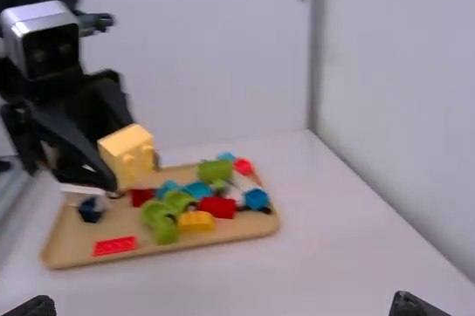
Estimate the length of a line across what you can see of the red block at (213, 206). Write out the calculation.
Actual span ≈ 6.5 cm
Edges: (198, 205), (235, 209)
Span in pixels = √((235 − 198)² + (209 − 205)²) = 37 px
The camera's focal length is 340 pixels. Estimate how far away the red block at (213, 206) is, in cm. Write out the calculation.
Distance from the camera = focal length × actual span ÷ span in pixels = 340 × 6.5 ÷ 37 = 59.7 cm
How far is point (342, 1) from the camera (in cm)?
69.3
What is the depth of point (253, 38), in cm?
78.2
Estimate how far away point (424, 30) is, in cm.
49.0
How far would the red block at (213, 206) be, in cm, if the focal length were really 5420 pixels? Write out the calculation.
Distance from the camera = focal length × actual span ÷ span in pixels = 5420 × 6.5 ÷ 37 = 952.2 cm
